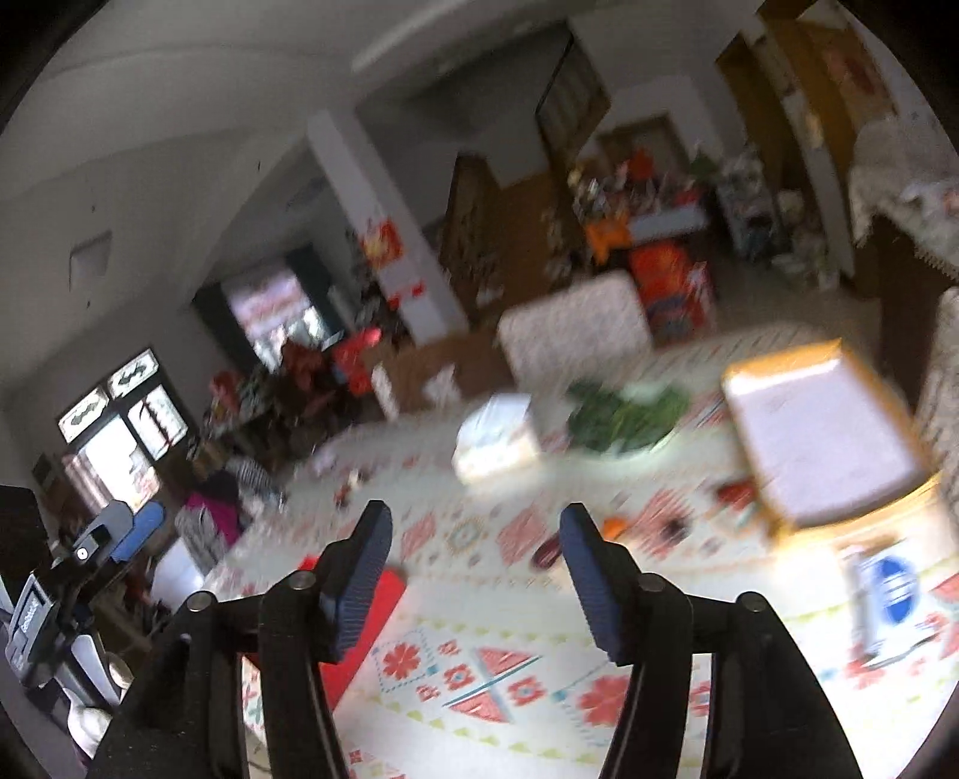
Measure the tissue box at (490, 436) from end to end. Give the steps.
Physical size ≈ 13.0 cm
Edges: (457, 447), (531, 423)
Apparent size = √((531 − 457)² + (447 − 423)²) = 78 px
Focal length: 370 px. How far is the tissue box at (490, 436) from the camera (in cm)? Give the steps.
Distance from the camera = focal length × physical size / apparent size = 370 × 13.0 / 78 = 61.7 cm
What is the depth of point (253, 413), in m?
3.470
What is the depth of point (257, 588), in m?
0.597
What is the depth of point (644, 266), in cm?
190.2
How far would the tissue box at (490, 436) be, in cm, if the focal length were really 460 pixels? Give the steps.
Distance from the camera = focal length × physical size / apparent size = 460 × 13.0 / 78 = 76.7 cm
